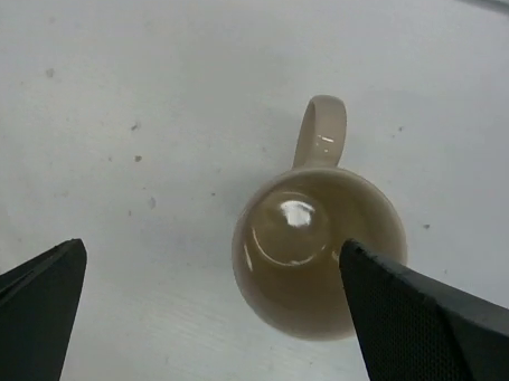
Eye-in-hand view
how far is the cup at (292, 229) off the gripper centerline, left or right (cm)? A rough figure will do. Right: 7 cm
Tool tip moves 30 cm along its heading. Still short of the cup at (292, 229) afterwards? No
